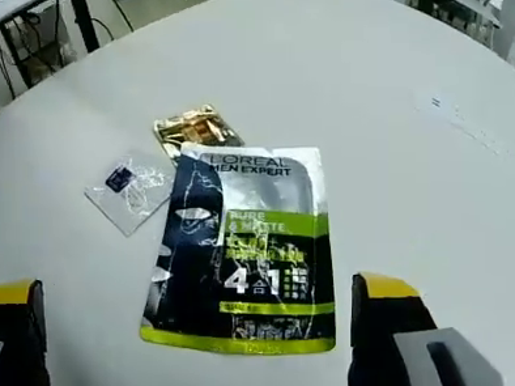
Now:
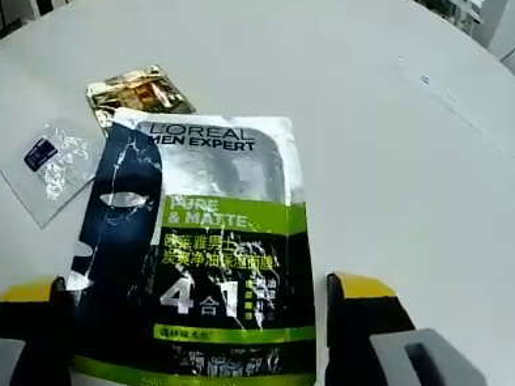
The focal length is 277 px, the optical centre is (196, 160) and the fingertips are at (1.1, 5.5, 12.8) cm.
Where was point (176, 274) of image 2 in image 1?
[235, 265]
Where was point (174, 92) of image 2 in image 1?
[226, 128]
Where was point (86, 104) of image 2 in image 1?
[153, 137]
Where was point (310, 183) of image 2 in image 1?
[334, 199]
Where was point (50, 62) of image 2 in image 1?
[107, 95]
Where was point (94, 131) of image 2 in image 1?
[164, 160]
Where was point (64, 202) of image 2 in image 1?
[146, 216]
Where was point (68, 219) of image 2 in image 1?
[151, 229]
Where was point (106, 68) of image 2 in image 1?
[165, 105]
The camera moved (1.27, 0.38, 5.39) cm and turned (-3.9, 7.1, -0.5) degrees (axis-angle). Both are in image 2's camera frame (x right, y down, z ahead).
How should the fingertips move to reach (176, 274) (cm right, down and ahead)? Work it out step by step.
Match in image 1: (235, 265)
Lens distortion: small
Corrected for the turn = (235, 265) rotated by (3.9, -7.1, 0.5) degrees = (199, 243)
Shift in y = 243 − 274 = -31 px
Pixels from centre = 243 − 160 = 83 px
Depth = (focal length × move down − pixels from centre × move ahead) ÷ shift = (277 × 0.38 − 83 × 5.39) ÷ (-31) = (105.26 − 447.37) ÷ (-31) = -342.11 ÷ (-31) = 11.0 cm
Right of the camera ≈ -0.8 cm
Down from the camera ≈ 4.8 cm
Offset = (right, down, depth) − fingertips = (-0.8, 4.8, 11.0) − (1.1, 5.5, 12.8) = (-1.9, -0.7, -1.8) cm
Between the fingers? yes
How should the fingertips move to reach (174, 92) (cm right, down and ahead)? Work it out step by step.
Match in image 1: (226, 128)
Lens distortion: small
Corrected for the turn = (226, 128) rotated by (3.9, -7.1, 0.5) degrees = (192, 109)
Shift in x = 192 − 174 = 18 px
Pixels from centre = 192 − 196 = -4 px
Depth = (focal length × move right − pixels from centre × move ahead) ÷ shift = (277 × 1.27 − (-4) × 5.39) ÷ 18 = (351.79 − (-21.56)) ÷ 18 = 373.35 ÷ 18 = 20.7 cm
Right of the camera = (x − centre x) × depth ÷ focal length = (174 − 196) × 20.7 ÷ 277 = -1.6 cm
Down from the camera = (y − centre y) × depth ÷ focal length = (92 − 160) × 20.7 ÷ 277 = -5.1 cm
Offset = (right, down, depth) − fingertips = (-1.6, -5.1, 20.7) − (1.1, 5.5, 12.8) = (-2.7, -10.6, 7.9) cm
Between the fingers? no
